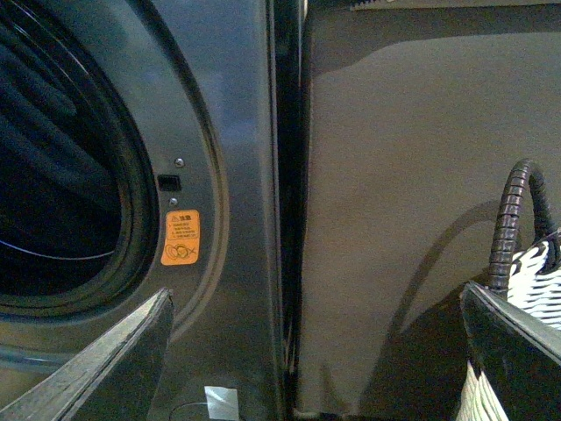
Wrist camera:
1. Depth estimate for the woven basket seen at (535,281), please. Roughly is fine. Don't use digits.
Twenty-eight centimetres.
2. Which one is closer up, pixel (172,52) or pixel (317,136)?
Pixel (172,52).
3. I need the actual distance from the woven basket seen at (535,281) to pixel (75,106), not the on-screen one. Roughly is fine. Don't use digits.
Forty centimetres.
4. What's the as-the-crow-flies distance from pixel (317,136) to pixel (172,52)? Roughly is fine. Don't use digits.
Twelve centimetres.
